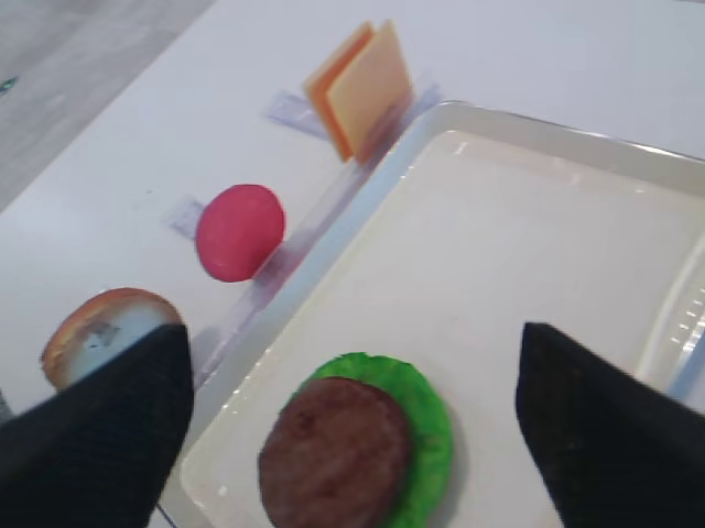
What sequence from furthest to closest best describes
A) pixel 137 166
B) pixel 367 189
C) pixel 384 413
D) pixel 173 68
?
pixel 173 68 > pixel 137 166 > pixel 367 189 > pixel 384 413

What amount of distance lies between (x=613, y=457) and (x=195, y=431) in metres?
0.361

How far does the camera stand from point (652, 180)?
0.359 metres

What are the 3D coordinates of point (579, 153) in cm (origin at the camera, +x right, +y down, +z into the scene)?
(16.0, -6.7, 38.6)

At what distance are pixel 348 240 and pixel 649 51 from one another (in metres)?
0.276

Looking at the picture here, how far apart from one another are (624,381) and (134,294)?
0.356 meters

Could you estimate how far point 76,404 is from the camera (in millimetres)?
83

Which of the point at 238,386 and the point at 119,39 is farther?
the point at 119,39

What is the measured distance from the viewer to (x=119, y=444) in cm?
8.9

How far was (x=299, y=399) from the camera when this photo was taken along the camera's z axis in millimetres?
346

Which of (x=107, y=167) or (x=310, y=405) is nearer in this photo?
(x=310, y=405)

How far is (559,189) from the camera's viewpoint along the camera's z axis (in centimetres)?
38.6

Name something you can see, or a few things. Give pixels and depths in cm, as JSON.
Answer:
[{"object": "stacked patty", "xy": [336, 452], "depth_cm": 31.4}]

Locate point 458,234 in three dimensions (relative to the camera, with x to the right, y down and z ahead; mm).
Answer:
(76, -9, 397)

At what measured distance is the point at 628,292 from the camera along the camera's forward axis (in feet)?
1.080

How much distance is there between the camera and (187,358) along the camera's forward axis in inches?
4.71

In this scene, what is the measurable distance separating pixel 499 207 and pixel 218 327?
24.0cm

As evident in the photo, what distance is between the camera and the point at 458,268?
38.1cm
